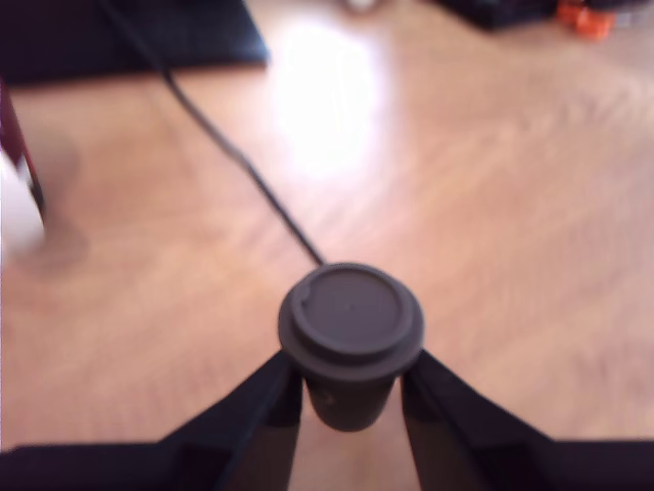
pixel (469, 352) minus pixel (291, 376) depth: 4in
estimated depth of pixel (441, 470): 4in
camera-to-pixel (282, 461) distance: 4in
direct distance pixel (22, 394)–pixel (441, 470): 7in
proximity winner pixel (22, 394) vs pixel (409, 413): pixel (409, 413)
